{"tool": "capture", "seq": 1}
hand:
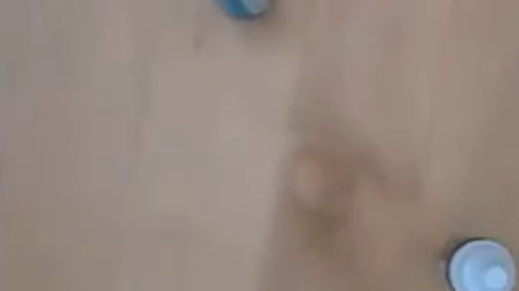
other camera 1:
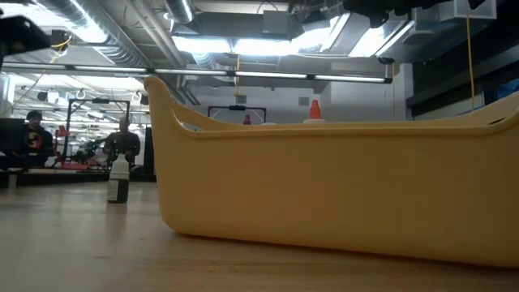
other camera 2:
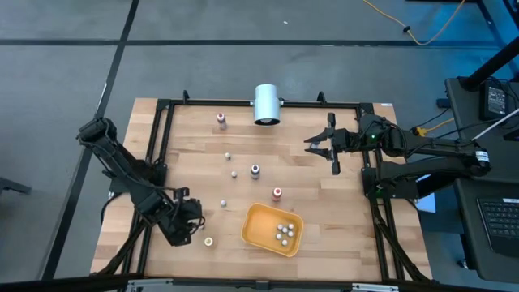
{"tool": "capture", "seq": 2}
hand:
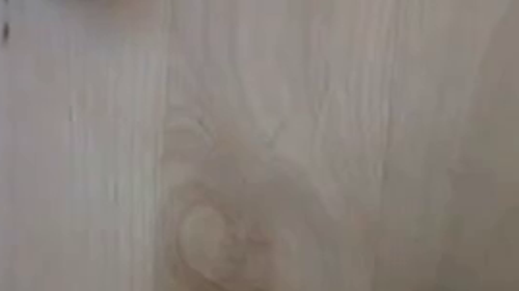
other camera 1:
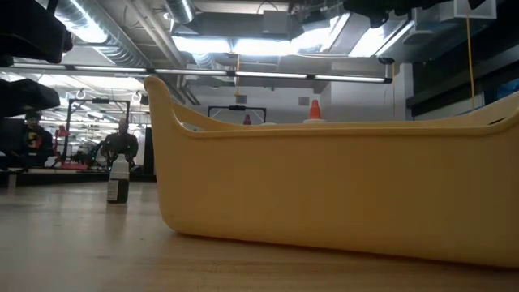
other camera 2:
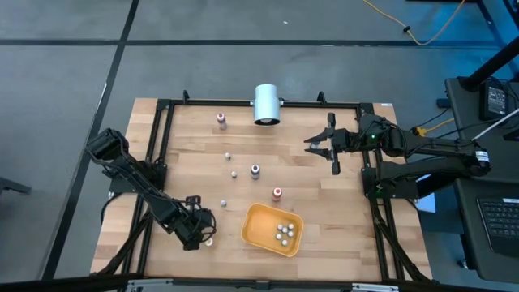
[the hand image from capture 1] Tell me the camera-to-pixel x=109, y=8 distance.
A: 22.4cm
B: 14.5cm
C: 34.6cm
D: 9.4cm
A
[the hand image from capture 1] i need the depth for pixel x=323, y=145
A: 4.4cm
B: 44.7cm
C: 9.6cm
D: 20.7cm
D
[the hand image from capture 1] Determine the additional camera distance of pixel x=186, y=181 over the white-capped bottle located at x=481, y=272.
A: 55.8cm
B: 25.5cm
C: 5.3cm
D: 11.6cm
C
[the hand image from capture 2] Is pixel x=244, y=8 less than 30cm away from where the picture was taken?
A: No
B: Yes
B
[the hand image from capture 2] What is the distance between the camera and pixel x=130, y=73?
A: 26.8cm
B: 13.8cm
B
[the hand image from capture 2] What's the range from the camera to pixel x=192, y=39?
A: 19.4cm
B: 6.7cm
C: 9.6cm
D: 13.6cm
D
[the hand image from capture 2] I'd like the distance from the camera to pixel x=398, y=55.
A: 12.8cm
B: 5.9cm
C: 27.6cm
A
